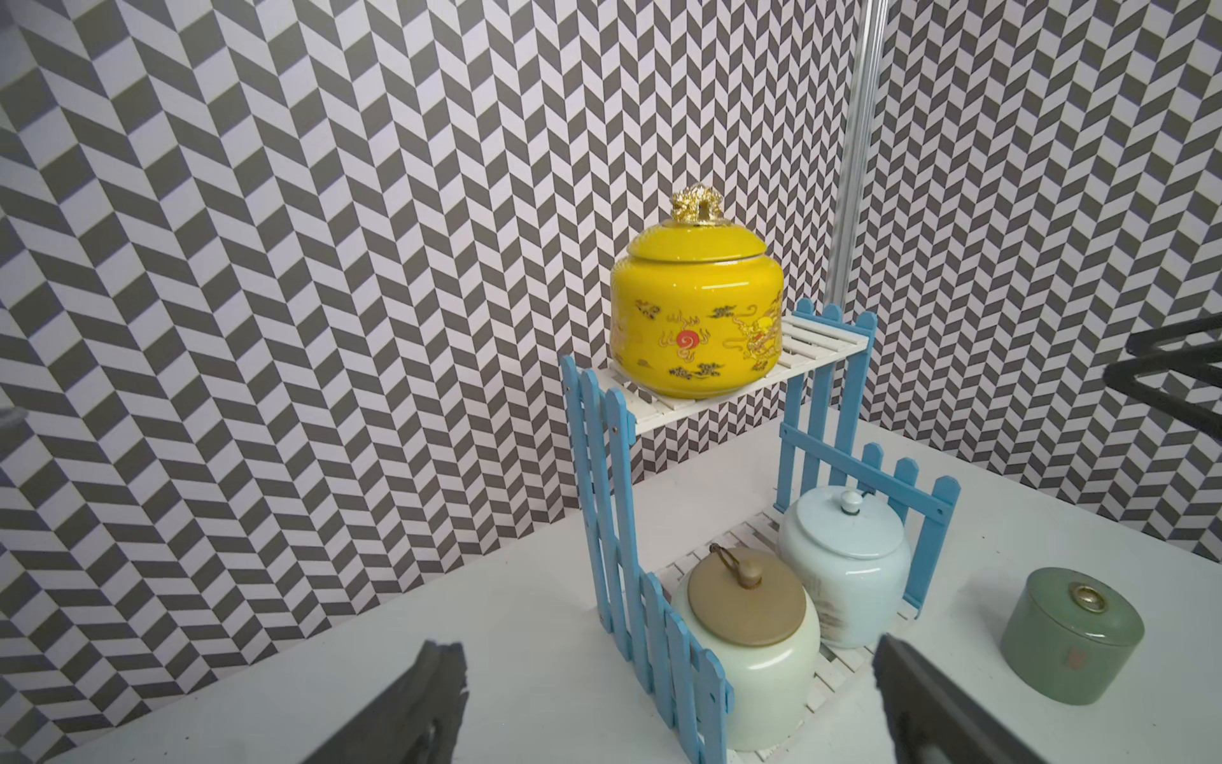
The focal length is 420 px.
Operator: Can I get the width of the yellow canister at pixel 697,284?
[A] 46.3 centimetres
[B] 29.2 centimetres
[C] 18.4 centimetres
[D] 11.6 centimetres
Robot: D
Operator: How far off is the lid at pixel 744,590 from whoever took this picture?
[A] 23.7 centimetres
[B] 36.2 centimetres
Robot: B
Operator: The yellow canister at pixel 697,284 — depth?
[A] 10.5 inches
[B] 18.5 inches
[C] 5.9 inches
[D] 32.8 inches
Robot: A
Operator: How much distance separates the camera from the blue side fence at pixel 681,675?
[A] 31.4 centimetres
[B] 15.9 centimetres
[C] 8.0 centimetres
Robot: A
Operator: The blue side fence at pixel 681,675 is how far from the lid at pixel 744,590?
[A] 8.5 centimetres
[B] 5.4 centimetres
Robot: A
